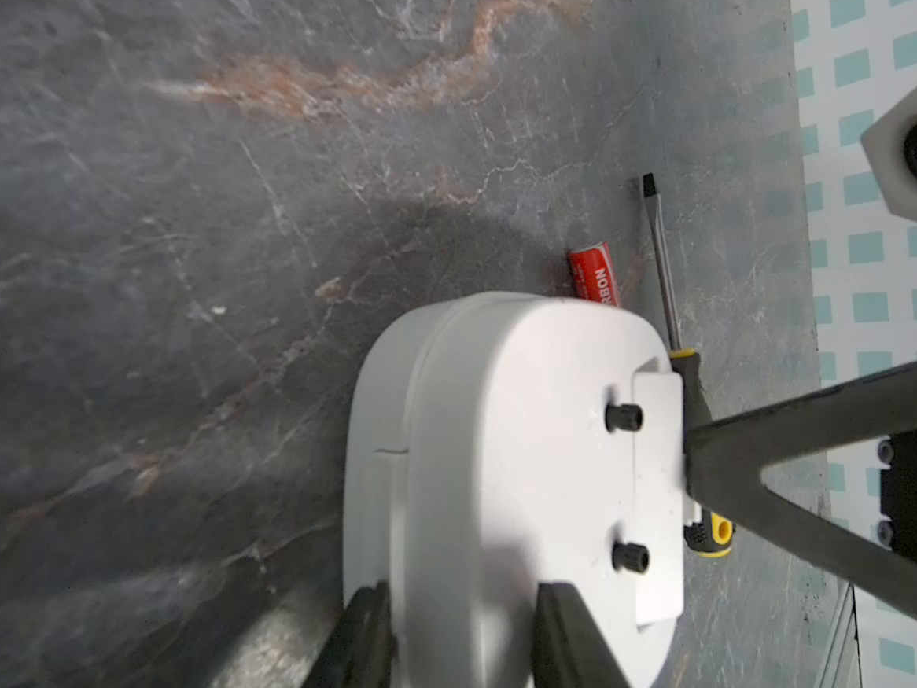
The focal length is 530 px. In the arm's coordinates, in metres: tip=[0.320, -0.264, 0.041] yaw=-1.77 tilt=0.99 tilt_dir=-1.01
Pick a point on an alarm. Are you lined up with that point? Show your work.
Alarm: pixel (510, 451)
Going straight down, the gripper lands at: (454, 620)
Gap right in the image ≈ 0.004 m
Gap up in the image ≈ 0.028 m
Image right, in the arm's axes = (cos(yaw), sin(yaw)) = (cos(-1.77), sin(-1.77)) = (-0.198, -0.980)
Image up, in the arm's axes = (-sin(yaw), cos(yaw)) = (0.980, -0.198)
Move = gap right × image right + gap up × image up = 0.004 × (-0.198, -0.980) + 0.028 × (0.980, -0.198) = (0.027, -0.009) m
Goal = tip + move = (0.320, -0.264) + (0.027, -0.009) = (0.347, -0.273) m
Distance to move = √(0.027² + (-0.009)²) = 0.028 m
Lined up (within 0.02 m)? 0.028 ≥ 0.02, so no
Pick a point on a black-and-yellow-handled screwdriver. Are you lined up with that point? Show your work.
Black-and-yellow-handled screwdriver: pixel (661, 265)
Going straight down, the gripper lands at: (454, 620)
Gap right in the image ≈ 0.157 m
Gap up in the image ≈ 0.093 m
Image right, in the arm's axes = (cos(yaw), sin(yaw)) = (cos(-1.77), sin(-1.77)) = (-0.198, -0.980)
Image up, in the arm's axes = (-sin(yaw), cos(yaw)) = (0.980, -0.198)
Move = gap right × image right + gap up × image up = 0.157 × (-0.198, -0.980) + 0.093 × (0.980, -0.198) = (0.060, -0.172) m
Goal = tip + move = (0.320, -0.264) + (0.060, -0.172) = (0.380, -0.436) m
Distance to move = √(0.060² + (-0.172)²) = 0.182 m
Lined up (within 0.02 m)? 0.182 ≥ 0.02, so no
